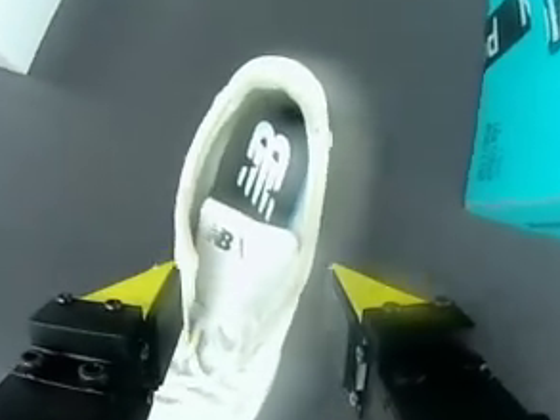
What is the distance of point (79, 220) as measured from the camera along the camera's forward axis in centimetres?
28.3

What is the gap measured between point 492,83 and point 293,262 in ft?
0.77

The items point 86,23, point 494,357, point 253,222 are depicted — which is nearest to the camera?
point 253,222

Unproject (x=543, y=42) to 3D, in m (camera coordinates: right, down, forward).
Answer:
(0.189, -0.105, 0.221)

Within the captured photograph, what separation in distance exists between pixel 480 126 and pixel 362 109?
0.11 metres

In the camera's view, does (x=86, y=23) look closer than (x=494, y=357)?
Yes

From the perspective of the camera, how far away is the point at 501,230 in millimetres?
316

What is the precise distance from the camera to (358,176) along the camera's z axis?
0.995ft

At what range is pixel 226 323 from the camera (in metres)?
0.21

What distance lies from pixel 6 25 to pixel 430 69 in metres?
0.34

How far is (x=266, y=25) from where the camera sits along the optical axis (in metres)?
0.30

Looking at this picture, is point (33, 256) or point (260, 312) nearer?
point (260, 312)

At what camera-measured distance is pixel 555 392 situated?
1.069 feet

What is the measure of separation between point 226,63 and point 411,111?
0.504 feet

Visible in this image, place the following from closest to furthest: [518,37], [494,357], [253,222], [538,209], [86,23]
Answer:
[253,222] → [538,209] → [518,37] → [86,23] → [494,357]

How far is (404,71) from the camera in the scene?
0.31m

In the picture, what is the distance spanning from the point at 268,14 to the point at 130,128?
14.3 centimetres

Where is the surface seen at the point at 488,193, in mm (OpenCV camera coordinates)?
(155, -5, 275)

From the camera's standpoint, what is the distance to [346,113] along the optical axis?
303mm

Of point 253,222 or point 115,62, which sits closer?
point 253,222

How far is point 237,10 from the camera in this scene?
0.29 metres

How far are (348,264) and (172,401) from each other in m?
0.16

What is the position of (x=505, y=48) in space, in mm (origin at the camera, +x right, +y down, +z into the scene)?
(190, -122, 276)
